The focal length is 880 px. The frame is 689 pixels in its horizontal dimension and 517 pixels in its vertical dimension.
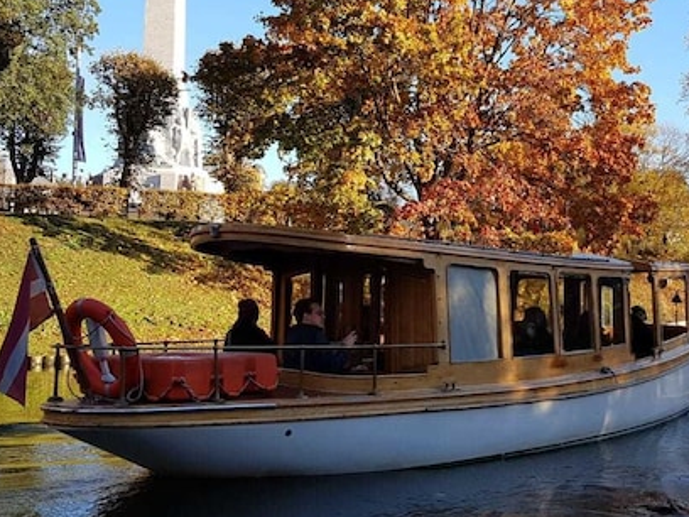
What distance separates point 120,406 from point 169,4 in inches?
1808

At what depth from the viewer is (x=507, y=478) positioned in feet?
35.0

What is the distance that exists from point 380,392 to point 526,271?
311 cm

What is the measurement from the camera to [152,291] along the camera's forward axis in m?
28.2

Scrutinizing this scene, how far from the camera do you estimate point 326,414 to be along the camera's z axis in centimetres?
987

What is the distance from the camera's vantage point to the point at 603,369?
13.1 metres

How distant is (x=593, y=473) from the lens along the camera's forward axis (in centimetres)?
1108

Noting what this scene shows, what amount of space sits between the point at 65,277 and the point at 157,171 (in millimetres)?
24147

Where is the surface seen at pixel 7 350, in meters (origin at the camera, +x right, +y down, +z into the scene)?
(-3.43, 0.93, 9.31)

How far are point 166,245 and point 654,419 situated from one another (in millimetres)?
21658

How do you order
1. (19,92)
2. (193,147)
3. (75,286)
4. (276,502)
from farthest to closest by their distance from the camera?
(193,147), (19,92), (75,286), (276,502)

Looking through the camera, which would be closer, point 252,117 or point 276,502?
point 276,502

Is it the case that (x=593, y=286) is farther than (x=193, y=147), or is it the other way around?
(x=193, y=147)

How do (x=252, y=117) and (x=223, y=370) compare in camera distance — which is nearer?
(x=223, y=370)

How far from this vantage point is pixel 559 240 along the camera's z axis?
18957mm

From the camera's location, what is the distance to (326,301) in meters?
12.3

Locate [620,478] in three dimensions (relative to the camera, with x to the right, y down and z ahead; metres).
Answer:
(3.45, 2.75, 10.81)

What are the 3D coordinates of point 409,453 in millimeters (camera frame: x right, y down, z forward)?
(790, 2335, 10582)

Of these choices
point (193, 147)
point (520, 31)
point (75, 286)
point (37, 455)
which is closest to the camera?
point (37, 455)

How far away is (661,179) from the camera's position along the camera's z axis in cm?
3826

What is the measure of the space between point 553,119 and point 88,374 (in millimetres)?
12506

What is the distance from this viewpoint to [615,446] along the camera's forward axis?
12.9 meters

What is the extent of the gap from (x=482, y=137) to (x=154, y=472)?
1197cm
